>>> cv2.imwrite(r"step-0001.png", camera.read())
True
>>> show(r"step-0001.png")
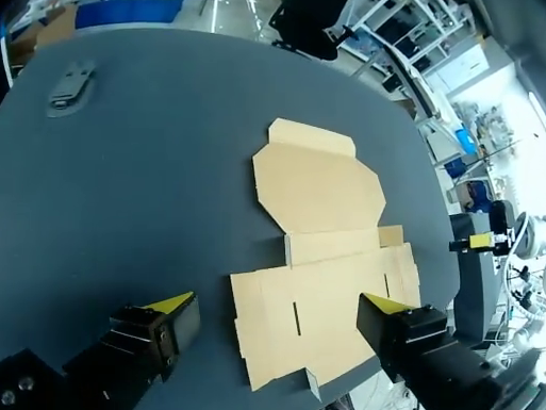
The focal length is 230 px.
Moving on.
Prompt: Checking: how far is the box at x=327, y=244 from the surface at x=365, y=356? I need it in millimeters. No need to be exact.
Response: That's roughly 200 millimeters.

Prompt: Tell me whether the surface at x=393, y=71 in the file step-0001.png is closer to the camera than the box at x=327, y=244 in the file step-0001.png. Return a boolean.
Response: False

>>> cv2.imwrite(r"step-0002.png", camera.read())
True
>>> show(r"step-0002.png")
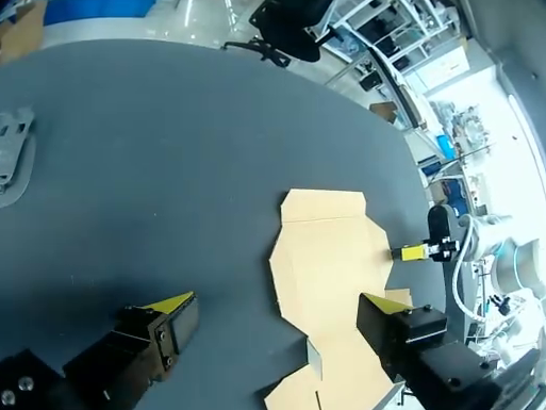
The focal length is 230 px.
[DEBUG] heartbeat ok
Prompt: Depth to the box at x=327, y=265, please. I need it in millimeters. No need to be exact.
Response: Roughly 282 millimeters from the viewpoint.

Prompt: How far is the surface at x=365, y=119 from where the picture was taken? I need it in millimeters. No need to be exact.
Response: Somewhere near 524 millimeters.

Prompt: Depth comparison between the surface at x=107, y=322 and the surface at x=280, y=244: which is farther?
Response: The surface at x=280, y=244 is the more distant one.

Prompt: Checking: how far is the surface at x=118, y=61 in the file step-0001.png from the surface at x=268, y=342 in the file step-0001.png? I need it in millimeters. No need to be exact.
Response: Straight line: 483 millimeters.

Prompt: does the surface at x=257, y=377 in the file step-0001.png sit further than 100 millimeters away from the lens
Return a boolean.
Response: True

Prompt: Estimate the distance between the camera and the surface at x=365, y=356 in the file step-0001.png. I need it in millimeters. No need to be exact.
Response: It's 273 millimeters away.

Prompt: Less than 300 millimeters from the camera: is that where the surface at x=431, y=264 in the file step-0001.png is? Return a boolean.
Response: False

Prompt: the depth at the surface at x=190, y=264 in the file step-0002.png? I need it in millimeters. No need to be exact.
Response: I'd say 192 millimeters.

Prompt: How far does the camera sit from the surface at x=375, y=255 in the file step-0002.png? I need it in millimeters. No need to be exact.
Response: The depth is 353 millimeters.

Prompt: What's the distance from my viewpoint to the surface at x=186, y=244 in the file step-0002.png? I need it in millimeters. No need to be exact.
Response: The surface at x=186, y=244 in the file step-0002.png sits about 196 millimeters away.

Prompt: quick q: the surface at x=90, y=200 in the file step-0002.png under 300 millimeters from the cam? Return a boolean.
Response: True

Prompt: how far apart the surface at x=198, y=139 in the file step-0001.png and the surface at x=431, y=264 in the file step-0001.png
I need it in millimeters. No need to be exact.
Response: Best guess: 575 millimeters.

